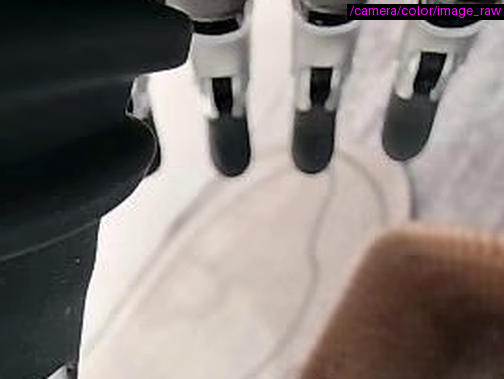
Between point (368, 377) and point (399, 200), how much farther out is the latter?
Roughly 0.395 m.
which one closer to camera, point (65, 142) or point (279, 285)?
Looks like point (65, 142).
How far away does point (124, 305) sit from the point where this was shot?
I'd say 0.962 m.
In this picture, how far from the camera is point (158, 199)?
Close to 1.137 m.
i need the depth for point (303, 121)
About 0.167 m from the camera.
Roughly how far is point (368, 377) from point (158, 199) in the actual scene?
Around 0.842 m, point to point.
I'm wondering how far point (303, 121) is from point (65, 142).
roughly 0.108 m
